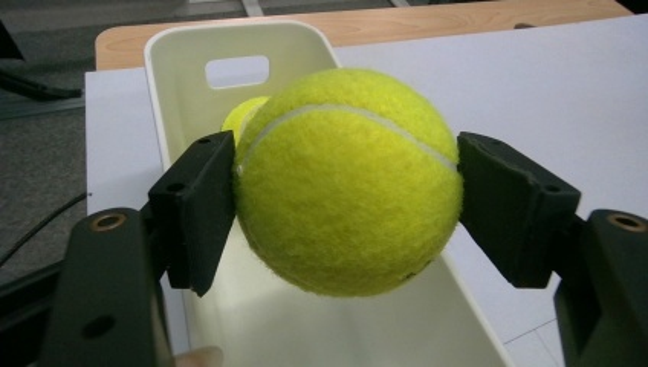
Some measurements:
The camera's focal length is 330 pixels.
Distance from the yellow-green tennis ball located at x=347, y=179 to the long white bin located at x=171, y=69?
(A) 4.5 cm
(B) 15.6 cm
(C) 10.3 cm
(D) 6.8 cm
(B)

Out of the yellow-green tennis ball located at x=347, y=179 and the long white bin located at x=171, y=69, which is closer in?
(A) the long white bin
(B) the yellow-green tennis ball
(B)

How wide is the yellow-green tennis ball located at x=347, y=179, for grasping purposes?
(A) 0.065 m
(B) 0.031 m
(A)

